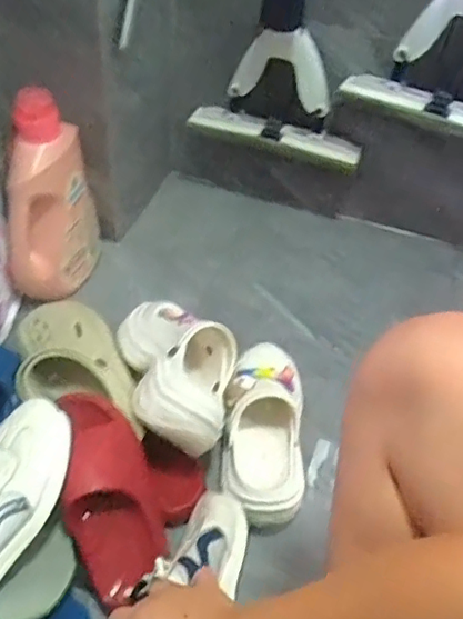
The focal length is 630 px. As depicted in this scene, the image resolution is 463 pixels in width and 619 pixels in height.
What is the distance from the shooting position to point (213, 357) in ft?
2.85

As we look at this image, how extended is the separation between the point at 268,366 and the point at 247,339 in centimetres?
19.6

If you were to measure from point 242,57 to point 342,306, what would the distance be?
466 millimetres

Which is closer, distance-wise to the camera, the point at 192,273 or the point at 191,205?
the point at 192,273

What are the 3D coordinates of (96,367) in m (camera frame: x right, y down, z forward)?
(-0.172, 0.073, 0.798)

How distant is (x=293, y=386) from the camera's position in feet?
2.76

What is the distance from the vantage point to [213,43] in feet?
3.60

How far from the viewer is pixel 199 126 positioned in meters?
1.17

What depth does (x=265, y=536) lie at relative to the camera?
800mm

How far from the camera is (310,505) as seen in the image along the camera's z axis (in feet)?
2.64

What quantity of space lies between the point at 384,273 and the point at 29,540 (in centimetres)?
76.2

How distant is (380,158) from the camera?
3.556 ft

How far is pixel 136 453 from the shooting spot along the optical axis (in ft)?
2.42

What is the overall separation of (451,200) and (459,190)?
0.03 m

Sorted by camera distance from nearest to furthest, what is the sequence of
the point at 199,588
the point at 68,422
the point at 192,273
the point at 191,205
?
the point at 199,588
the point at 68,422
the point at 192,273
the point at 191,205

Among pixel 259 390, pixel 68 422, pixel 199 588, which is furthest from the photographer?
pixel 259 390

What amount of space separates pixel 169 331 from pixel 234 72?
0.54 metres

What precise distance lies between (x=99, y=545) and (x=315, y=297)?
568 millimetres

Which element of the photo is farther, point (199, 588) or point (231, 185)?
point (231, 185)

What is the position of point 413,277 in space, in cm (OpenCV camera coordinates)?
(33.0, -5.9, 114.0)

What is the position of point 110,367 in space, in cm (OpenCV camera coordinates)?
(-15.6, 7.4, 81.0)

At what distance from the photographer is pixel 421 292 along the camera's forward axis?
112.6cm
